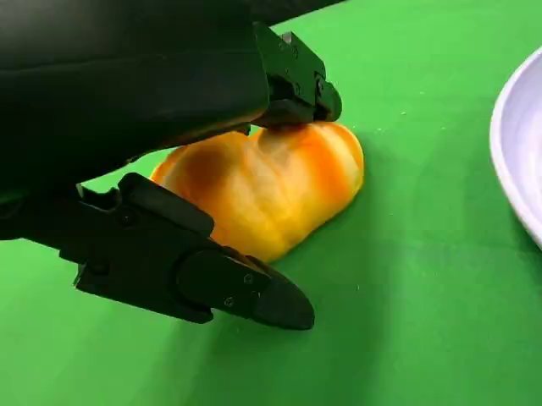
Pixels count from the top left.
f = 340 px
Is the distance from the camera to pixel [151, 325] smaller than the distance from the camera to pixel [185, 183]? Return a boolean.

false

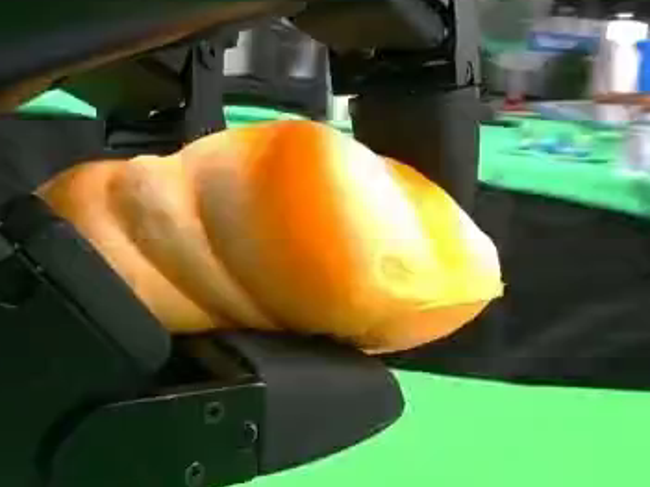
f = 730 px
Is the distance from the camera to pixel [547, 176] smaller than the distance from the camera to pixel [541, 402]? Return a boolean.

false

